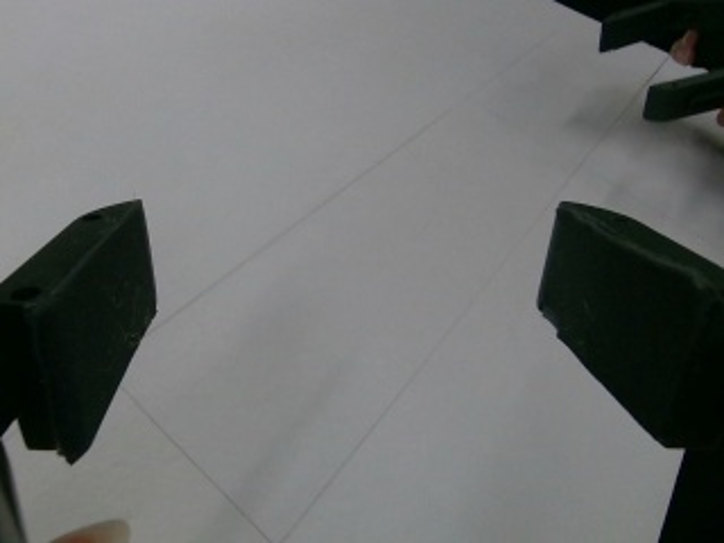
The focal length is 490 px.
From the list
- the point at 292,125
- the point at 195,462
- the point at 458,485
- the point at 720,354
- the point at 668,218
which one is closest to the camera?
the point at 720,354

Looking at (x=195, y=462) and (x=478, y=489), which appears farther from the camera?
(x=478, y=489)

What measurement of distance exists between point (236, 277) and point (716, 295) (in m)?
0.18

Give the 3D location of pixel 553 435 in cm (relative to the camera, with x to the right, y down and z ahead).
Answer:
(8.1, 7.0, 21.6)

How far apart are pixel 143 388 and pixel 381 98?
0.816 ft

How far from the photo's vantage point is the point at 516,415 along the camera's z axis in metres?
0.22

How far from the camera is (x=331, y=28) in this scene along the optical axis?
1.265ft

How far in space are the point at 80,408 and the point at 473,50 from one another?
42.9 centimetres

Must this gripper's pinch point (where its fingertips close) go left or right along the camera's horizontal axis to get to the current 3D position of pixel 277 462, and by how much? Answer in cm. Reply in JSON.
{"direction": "left", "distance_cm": 2.6}

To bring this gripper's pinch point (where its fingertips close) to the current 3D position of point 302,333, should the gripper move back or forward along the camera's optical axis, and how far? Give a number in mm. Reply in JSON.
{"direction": "forward", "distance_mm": 106}

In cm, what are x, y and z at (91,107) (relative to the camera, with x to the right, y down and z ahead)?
(-15.4, -9.4, 26.6)

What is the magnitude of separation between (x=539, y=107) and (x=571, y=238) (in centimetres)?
33.2

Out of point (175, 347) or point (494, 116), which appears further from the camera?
point (494, 116)

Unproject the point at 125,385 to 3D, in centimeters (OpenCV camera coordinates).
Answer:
(-9.0, 4.3, 17.8)

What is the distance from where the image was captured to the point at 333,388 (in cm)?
20.2

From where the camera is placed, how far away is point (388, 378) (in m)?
0.21

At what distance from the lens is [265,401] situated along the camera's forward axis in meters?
0.19

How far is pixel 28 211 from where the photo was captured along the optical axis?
21.4 centimetres

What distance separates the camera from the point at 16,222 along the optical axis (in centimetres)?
20.8

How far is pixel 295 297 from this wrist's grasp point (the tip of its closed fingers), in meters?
0.12

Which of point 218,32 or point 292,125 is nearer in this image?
point 292,125

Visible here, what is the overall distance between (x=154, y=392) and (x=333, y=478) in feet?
0.24

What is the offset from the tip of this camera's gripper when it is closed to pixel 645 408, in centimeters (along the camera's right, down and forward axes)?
(5.0, 2.6, -2.6)

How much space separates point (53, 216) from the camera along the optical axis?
0.21 m

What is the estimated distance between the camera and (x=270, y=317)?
0.21m

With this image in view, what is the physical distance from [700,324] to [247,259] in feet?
0.62

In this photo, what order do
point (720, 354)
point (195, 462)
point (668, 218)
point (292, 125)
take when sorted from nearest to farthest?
point (720, 354) < point (195, 462) < point (292, 125) < point (668, 218)
